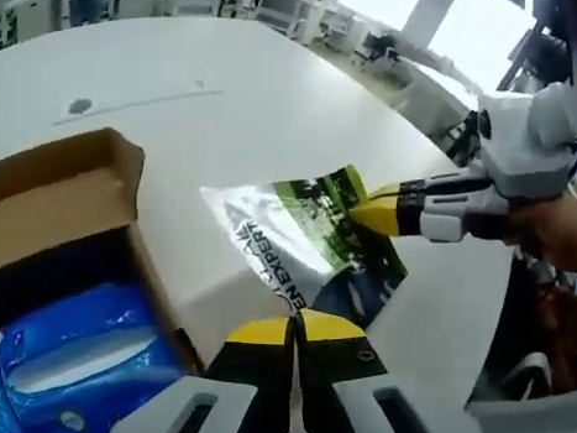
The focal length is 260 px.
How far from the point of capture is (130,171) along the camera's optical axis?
0.436 ft

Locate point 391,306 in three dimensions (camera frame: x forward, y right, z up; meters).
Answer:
(0.247, 0.106, -0.094)

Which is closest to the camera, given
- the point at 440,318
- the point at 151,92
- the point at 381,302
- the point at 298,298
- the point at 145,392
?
the point at 145,392

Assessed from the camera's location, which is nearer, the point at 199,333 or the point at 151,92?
the point at 199,333

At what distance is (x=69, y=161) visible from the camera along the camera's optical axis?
0.189 metres

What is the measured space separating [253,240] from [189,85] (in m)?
0.349

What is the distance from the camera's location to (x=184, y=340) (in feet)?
0.335

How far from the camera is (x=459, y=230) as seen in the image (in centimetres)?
15.2

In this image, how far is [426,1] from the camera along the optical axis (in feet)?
9.670

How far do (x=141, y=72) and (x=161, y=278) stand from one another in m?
0.390

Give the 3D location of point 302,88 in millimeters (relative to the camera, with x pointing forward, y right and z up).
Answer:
(503, 28, 266)

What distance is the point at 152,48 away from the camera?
0.439 meters

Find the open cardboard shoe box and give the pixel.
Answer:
(19, 209)

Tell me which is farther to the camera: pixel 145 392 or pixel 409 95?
pixel 409 95

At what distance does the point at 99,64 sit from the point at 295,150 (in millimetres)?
429

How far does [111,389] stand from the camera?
0.089 m

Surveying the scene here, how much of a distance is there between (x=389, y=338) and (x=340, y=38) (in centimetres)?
473.0

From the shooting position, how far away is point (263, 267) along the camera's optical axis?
0.521 ft
